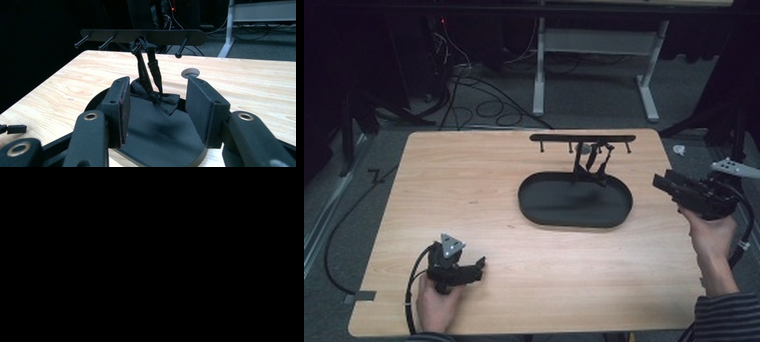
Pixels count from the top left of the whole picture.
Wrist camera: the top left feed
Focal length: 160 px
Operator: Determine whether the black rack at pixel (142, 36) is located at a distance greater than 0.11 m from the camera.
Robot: yep
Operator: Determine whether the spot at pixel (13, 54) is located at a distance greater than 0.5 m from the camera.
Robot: yep
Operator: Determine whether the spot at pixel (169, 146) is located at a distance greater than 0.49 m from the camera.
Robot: nope
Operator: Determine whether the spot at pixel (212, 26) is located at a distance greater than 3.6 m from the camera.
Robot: nope
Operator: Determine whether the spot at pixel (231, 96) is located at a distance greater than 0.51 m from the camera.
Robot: nope
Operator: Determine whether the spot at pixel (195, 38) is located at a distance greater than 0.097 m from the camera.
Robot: yep
